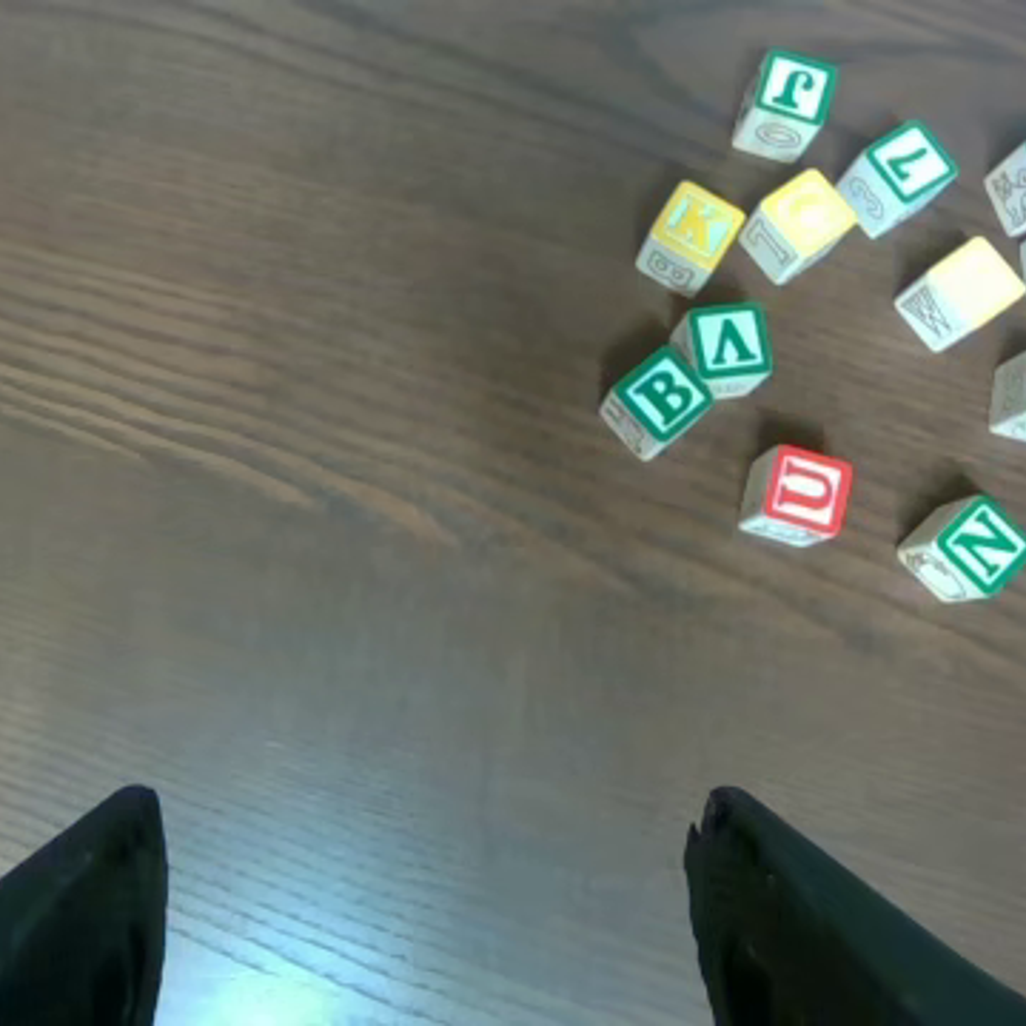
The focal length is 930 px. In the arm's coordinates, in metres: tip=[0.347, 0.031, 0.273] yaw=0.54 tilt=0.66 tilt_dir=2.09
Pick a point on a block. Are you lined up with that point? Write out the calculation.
Block: pixel (967, 289)
Spot straight below the gripper: (407, 739)
Error right in the image ≈ 0.225 m
Error up in the image ≈ 0.180 m
Image right, in the arm's axes = (cos(yaw), sin(yaw)) = (cos(0.54), sin(0.54)) = (0.858, 0.514)
Image up, in the arm's axes = (-sin(yaw), cos(yaw)) = (-0.514, 0.858)
Move = error right × image right + error up × image up = 0.225 × (0.858, 0.514) + 0.180 × (-0.514, 0.858) = (0.101, 0.270) m
Goal = tip + move = (0.347, 0.031) + (0.101, 0.270) = (0.448, 0.301) m
Distance to move = √(0.101² + 0.270²) = 0.288 m
Lined up (within 0.02 m)? 0.288 ≥ 0.02, so no
